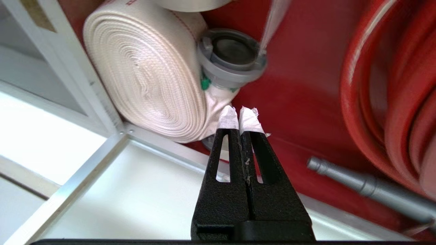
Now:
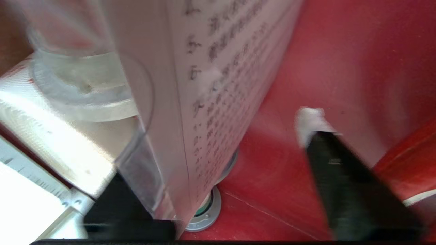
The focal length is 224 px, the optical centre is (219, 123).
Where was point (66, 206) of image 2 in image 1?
[123, 134]
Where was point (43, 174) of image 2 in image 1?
[109, 102]
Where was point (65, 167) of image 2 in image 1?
[126, 96]
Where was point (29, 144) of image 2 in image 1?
[105, 71]
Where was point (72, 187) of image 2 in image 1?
[124, 121]
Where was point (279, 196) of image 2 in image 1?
[291, 116]
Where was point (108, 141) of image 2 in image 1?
[180, 46]
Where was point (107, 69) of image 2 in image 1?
out of view
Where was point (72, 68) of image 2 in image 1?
out of view
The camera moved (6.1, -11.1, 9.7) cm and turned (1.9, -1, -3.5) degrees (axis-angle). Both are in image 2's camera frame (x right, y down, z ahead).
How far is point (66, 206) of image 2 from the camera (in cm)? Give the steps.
In image 1: (123, 134)
Lens distortion: small
Corrected for the turn = (123, 134) rotated by (-1.9, 1, 3.5) degrees = (127, 136)
Shift in y = 136 - 206 = -70 px
Pixels from centre = 136 - 123 = 13 px
Depth = (focal length × move down - pixels from centre × move ahead) / shift = (224 × (-11.1) - 13 × 9.7) / (-70) = (-2486.4 - 126.1) / (-70) = -2612.5 / (-70) = 37.3 cm
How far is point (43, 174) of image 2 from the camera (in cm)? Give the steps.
In image 1: (109, 102)
Lens distortion: small
Corrected for the turn = (109, 102) rotated by (-1.9, 1, 3.5) degrees = (115, 103)
Shift in x = 115 - 43 = 72 px
Pixels from centre = 115 - 219 = -104 px
Depth = (focal length × move right - pixels from centre × move ahead) / shift = (224 × 6.1 - (-104) × 9.7) / 72 = (1366.4 - (-1008.8)) / 72 = 2375.2 / 72 = 33.0 cm
